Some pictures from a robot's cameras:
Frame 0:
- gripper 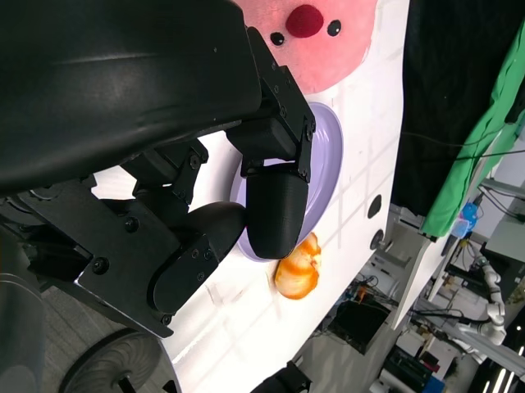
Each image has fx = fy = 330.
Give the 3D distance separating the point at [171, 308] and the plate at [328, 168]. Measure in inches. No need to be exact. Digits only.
16

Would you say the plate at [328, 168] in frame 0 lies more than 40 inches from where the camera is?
no

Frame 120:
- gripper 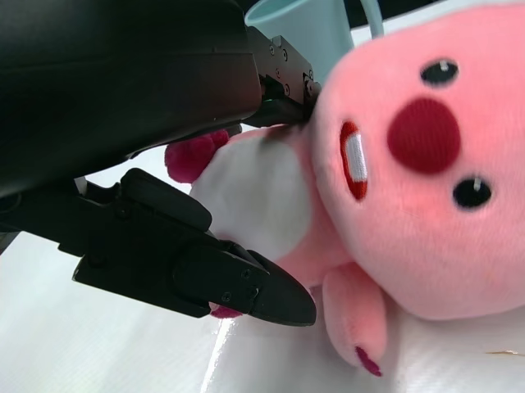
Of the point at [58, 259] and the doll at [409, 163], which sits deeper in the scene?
point at [58, 259]

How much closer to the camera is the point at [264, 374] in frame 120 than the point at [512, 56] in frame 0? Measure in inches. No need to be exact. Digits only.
21

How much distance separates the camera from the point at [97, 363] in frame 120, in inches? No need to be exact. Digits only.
9

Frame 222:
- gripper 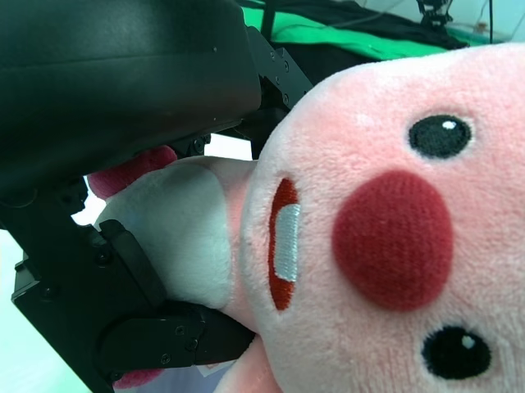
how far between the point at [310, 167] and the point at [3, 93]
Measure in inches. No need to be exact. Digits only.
2

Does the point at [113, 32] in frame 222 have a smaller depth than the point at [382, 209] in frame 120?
yes

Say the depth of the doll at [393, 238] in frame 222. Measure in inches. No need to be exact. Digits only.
2

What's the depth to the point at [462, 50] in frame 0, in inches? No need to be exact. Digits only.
29

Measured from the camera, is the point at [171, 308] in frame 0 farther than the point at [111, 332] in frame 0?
no

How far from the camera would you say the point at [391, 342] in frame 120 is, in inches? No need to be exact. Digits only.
6

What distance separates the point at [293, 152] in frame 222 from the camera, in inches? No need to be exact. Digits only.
3

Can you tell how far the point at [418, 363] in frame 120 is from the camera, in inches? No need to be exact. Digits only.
5

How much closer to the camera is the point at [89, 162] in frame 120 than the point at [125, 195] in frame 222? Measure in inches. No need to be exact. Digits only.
1

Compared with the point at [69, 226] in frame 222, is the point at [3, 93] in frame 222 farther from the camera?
no

